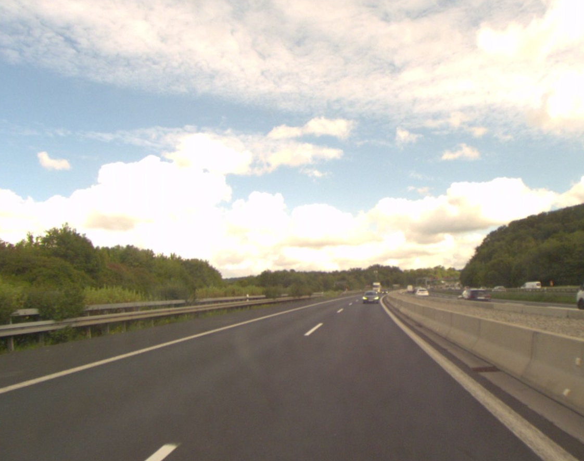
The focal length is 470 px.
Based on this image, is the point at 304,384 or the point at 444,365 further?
the point at 444,365

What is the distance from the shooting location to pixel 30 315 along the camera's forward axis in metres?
15.6

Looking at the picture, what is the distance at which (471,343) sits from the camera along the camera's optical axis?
428 inches

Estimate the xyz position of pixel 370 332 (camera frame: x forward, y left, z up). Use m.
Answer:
(17.56, -3.09, -3.91)

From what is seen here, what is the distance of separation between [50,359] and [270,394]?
7.72m

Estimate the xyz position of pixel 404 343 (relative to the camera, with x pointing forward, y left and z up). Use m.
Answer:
(13.49, -3.41, -3.38)

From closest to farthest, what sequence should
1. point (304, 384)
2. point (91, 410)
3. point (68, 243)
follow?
1. point (91, 410)
2. point (304, 384)
3. point (68, 243)

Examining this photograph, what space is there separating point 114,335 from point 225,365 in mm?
10324

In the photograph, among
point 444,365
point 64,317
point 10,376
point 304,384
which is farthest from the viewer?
point 64,317

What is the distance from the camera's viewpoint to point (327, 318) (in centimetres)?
2624

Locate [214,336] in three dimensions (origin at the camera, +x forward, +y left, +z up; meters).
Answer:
(17.39, 2.69, -3.93)

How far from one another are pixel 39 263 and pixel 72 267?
10.4 feet

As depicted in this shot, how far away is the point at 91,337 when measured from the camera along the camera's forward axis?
1864cm

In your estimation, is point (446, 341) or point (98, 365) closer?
point (98, 365)

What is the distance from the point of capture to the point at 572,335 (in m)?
8.24

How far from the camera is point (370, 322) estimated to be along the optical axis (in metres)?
22.2

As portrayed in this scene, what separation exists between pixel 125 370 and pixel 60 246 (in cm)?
5557

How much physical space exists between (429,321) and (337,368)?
389 inches

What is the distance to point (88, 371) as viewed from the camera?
10.7 meters

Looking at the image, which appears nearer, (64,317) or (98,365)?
(98,365)

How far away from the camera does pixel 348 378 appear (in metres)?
8.58

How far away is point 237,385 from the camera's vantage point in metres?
8.42

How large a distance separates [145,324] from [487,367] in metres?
18.9
